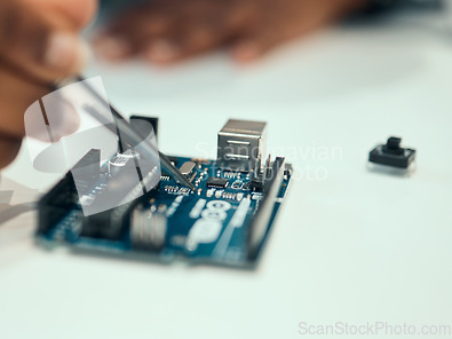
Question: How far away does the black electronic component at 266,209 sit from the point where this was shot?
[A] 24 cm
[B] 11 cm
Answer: [A] 24 cm

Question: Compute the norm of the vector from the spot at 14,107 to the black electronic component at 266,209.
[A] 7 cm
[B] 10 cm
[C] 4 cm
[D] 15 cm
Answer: [A] 7 cm

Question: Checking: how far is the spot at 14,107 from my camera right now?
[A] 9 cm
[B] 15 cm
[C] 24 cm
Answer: [C] 24 cm

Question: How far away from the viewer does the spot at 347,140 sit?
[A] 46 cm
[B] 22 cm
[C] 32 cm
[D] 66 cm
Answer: [C] 32 cm

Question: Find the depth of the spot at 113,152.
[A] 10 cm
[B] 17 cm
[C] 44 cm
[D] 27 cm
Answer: [D] 27 cm

